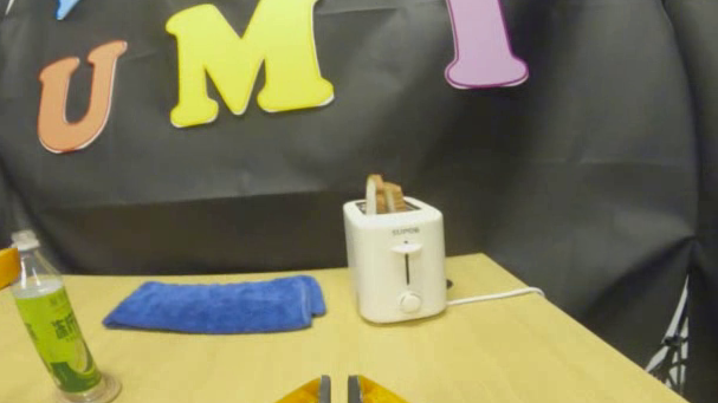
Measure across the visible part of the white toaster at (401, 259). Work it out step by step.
Physical size ≈ 12.3 cm
Opposite edges: (348, 263), (444, 256)
Size in the image = sqrt((444 - 348)^2 + (263 - 256)^2) = 96 px
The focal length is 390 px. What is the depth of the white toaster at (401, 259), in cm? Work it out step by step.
Depth = focal length * physical size / size in the image = 390 * 12.3 / 96 = 50.0 cm
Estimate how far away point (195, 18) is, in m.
0.65
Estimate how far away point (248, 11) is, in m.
0.63
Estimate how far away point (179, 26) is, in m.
0.66
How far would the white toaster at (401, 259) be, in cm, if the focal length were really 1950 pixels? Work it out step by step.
Depth = focal length * physical size / size in the image = 1950 * 12.3 / 96 = 249.8 cm
